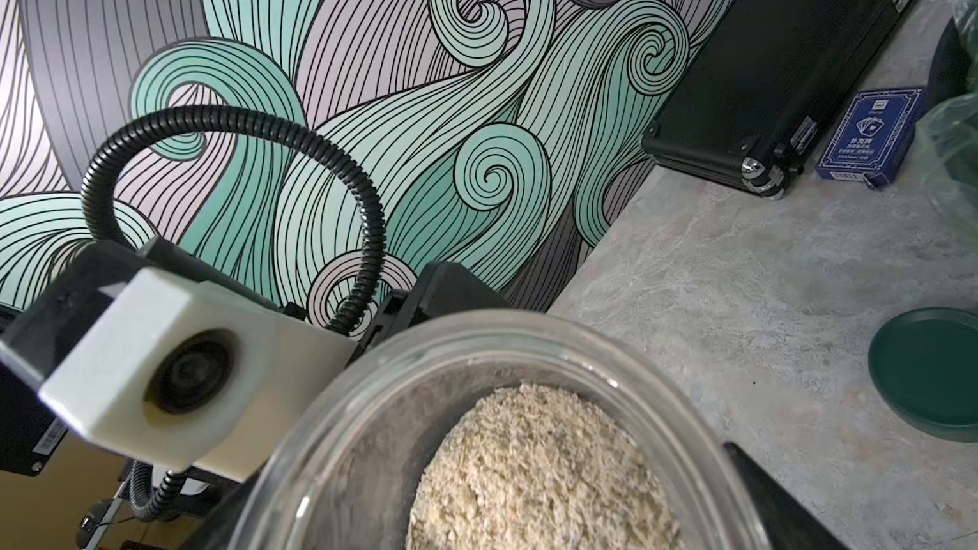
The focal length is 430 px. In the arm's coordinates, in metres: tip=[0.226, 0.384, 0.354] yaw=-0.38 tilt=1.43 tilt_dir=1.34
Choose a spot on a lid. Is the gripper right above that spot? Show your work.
Lid: at (952, 372)
Where the gripper would land: below the picture
Error right in the picture ≈ 0.094 m
Error up in the picture ≈ 0.131 m
Picture right, in the arm's axes = (cos(yaw), sin(yaw)) = (cos(-0.38), sin(-0.38)) = (0.929, -0.371)
Picture up, in the arm's axes = (-sin(yaw), cos(yaw)) = (0.371, 0.929)
Move = error right × picture right + error up × picture up = 0.094 × (0.929, -0.371) + 0.131 × (0.371, 0.929) = (0.136, 0.087) m
New position = tip + move = (0.226, 0.384) + (0.136, 0.087) = (0.362, 0.471) m
Distance to move = √(0.136² + 0.087²) = 0.161 m
Lined up (within 0.02 m)? 0.161 ≥ 0.02, so no
